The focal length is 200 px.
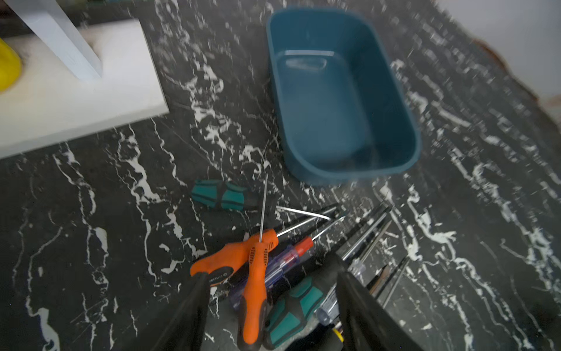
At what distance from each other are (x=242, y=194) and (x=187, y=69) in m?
0.206

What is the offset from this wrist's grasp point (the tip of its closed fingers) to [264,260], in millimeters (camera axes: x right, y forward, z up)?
(-10, 97, -31)

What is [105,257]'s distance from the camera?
199 mm

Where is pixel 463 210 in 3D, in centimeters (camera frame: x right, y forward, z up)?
(27.6, 28.6, -5.2)

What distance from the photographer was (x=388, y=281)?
23.6 centimetres

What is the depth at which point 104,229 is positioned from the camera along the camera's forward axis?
0.208m

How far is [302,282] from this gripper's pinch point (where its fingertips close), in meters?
0.126

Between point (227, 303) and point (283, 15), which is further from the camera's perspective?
point (283, 15)

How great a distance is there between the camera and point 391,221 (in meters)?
0.262

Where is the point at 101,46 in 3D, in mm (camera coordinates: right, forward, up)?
(-232, 262, 158)

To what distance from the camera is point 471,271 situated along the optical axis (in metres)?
0.256

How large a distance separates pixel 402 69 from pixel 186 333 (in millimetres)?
468

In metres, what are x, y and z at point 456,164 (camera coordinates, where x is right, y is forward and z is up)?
(0.291, 0.313, 0.011)

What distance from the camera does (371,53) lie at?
0.299 m

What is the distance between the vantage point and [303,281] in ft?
0.670

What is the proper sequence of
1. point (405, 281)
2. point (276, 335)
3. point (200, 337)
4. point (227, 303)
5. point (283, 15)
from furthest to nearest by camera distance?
point (283, 15)
point (405, 281)
point (227, 303)
point (276, 335)
point (200, 337)

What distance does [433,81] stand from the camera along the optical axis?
372mm

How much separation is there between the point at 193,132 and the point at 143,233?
12.6 cm

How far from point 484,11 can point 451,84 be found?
276mm

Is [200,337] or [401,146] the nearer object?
[200,337]

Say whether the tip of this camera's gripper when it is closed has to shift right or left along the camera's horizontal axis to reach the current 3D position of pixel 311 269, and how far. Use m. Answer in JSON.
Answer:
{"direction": "right", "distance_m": 0.043}

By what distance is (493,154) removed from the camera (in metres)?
0.333

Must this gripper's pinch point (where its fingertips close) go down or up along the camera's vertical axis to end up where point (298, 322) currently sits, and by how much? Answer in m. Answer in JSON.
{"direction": "down", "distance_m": 0.081}

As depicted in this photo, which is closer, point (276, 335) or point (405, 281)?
point (276, 335)

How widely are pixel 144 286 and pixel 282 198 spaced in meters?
0.169

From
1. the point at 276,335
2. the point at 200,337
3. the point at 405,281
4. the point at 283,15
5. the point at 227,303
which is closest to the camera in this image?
the point at 200,337

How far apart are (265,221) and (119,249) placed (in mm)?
156
